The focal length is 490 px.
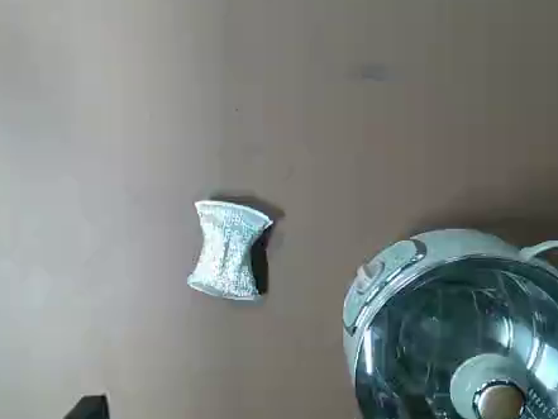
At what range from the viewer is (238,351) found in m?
0.622

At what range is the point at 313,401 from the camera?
622 mm

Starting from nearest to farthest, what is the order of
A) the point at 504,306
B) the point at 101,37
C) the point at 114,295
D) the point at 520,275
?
the point at 520,275 < the point at 504,306 < the point at 101,37 < the point at 114,295

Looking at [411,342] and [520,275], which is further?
[411,342]

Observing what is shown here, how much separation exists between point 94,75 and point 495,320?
21.81 inches

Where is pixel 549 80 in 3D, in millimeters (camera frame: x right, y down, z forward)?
(302, -144, 545)

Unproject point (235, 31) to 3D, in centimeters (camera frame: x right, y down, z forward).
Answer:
(-4.9, -20.4, 57.0)

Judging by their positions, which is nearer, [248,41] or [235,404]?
[248,41]

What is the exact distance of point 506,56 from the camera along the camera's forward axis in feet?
1.791

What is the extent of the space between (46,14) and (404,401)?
61.8 centimetres

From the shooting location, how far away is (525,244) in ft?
1.873

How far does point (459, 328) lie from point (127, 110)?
0.470m

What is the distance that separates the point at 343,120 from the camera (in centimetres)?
57.2

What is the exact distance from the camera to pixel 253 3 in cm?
56.4

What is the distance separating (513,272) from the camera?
1.473 feet

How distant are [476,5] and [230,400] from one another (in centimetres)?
55.9

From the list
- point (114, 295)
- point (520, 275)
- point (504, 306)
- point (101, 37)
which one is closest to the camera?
point (520, 275)

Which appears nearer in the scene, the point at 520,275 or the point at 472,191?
the point at 520,275

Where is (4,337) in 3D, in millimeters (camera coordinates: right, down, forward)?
(-366, 171, 649)

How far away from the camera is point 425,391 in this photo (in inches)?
20.70

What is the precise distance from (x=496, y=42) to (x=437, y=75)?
0.237 feet

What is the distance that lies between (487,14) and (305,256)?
34.1 centimetres

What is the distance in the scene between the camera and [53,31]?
58.9 centimetres
